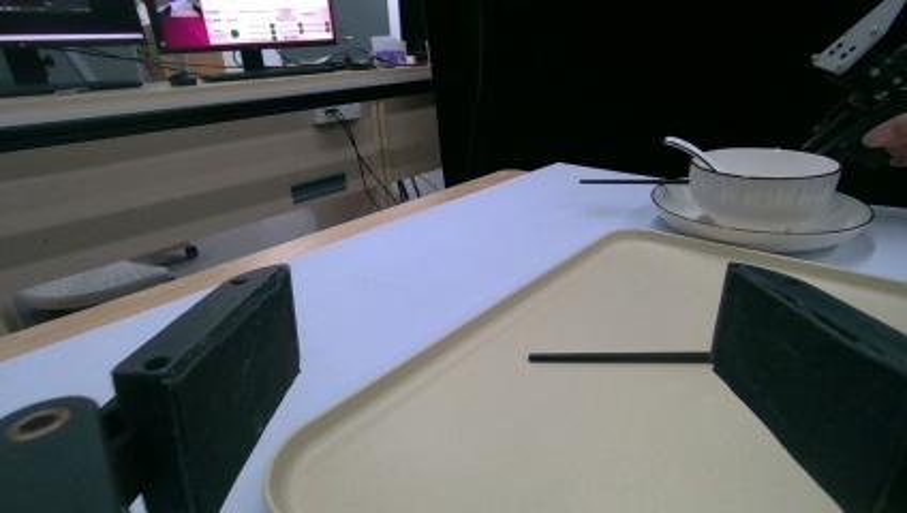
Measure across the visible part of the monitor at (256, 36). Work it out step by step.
Physical size: about 56.2 cm
Edge pixels: (155, 36), (334, 36)
Apparent size = 334 - 155 = 179 px
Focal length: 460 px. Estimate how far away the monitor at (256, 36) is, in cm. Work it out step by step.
Distance from the camera = focal length * physical size / apparent size = 460 * 56.2 / 179 = 144.4 cm
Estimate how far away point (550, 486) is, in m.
0.197
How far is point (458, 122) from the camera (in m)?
1.432
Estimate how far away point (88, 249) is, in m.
1.179
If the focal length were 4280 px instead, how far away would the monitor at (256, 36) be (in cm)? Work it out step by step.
Distance from the camera = focal length * physical size / apparent size = 4280 * 56.2 / 179 = 1343.8 cm
